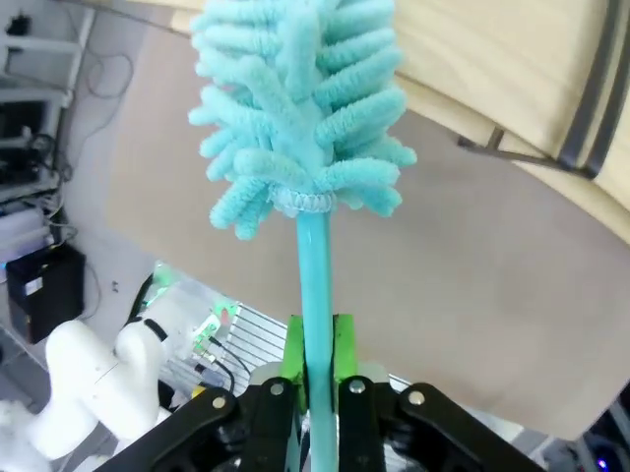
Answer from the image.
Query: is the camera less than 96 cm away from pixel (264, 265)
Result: yep
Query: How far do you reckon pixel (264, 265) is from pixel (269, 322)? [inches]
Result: approx. 9.8 in
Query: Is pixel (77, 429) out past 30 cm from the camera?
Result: yep
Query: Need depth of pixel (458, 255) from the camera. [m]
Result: approx. 0.533 m
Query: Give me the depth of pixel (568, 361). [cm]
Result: approx. 53.5 cm
